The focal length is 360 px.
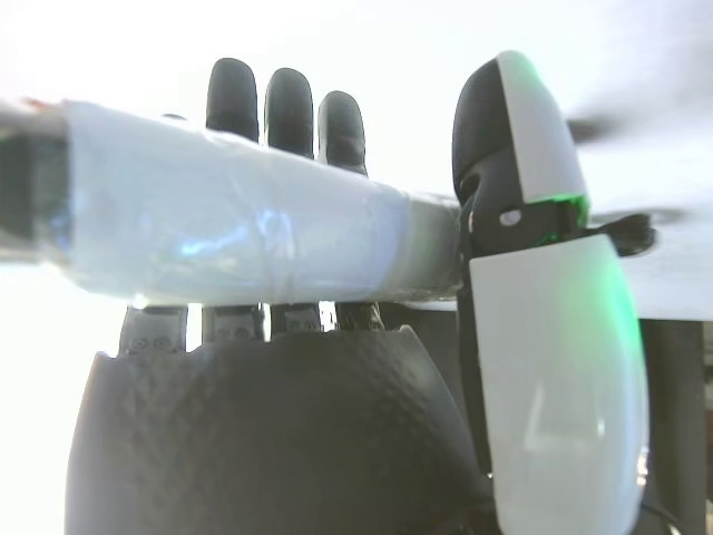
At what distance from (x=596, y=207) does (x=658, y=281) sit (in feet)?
0.64

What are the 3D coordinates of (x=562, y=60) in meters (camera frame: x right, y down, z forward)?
(0.084, -0.090, 0.142)

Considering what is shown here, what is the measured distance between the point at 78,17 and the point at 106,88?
50mm

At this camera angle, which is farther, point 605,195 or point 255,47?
point 605,195

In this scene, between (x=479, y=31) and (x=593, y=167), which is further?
(x=593, y=167)

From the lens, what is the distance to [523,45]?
0.455 feet

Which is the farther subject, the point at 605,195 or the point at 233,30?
the point at 605,195

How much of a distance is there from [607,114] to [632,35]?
42 mm

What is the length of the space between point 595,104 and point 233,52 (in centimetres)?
17.2

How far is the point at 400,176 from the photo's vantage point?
0.25 meters

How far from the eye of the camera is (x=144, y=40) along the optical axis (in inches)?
6.48

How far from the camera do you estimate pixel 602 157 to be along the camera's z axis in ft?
0.63

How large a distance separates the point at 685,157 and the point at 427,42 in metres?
0.15

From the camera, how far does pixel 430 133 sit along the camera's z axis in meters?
0.20

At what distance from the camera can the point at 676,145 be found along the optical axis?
17.3 cm

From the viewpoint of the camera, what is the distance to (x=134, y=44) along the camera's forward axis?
168 mm

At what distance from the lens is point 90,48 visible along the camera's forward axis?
6.83 inches

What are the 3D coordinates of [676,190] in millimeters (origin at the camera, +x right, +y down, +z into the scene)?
(193, -54, 207)

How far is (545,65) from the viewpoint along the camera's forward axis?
5.73 inches

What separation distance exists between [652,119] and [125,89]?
28.2cm

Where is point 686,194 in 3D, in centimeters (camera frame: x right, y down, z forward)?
(20.2, -5.1, 20.9)
